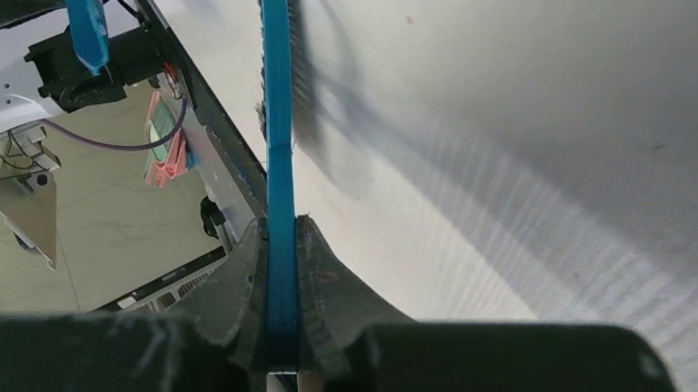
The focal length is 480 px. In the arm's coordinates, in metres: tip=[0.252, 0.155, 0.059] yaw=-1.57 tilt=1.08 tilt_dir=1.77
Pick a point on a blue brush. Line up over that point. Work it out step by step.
Blue brush: pixel (282, 311)
Spot straight below the gripper: (401, 159)
Gap right in the picture: about 0.030 m (measured in the arm's xy plane; from this camera angle, the point appears left of the landing spot)
Gap up in the picture: about 0.028 m (measured in the arm's xy plane; from this camera angle, the point appears below the landing spot)
Picture right, in the arm's axes = (cos(yaw), sin(yaw)) = (cos(-1.57), sin(-1.57)) = (0.001, -1.000)
Picture up, in the arm's axes = (-sin(yaw), cos(yaw)) = (1.000, 0.001)
Move = gap right * picture right + gap up * picture up = 0.030 * (0.001, -1.000) + 0.028 * (1.000, 0.001) = (0.028, -0.030) m
Target = tip + move = (0.252, 0.155) + (0.028, -0.030) = (0.280, 0.125) m
Distance to move = sqrt(0.028^2 + (-0.030)^2) = 0.041 m
Already lined up (within 0.02 m)? 0.041 >= 0.02, so no
